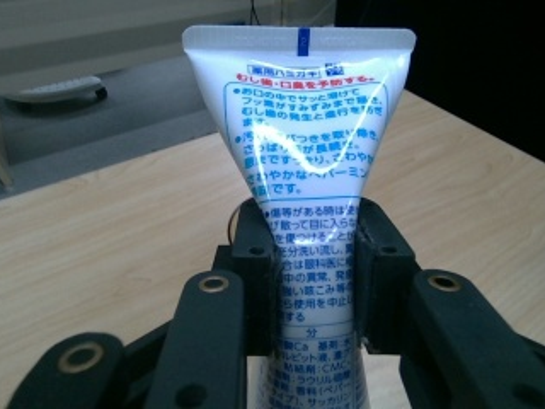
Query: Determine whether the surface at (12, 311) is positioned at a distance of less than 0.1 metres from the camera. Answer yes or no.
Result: No.
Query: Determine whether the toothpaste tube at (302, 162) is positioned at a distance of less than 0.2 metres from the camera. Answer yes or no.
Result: Yes.
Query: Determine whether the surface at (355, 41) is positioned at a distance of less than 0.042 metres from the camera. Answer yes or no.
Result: No.
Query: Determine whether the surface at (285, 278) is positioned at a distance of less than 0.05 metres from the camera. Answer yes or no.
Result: No.
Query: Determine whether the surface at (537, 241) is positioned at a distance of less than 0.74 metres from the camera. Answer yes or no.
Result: Yes.
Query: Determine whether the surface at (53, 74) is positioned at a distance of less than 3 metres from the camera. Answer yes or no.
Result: Yes.
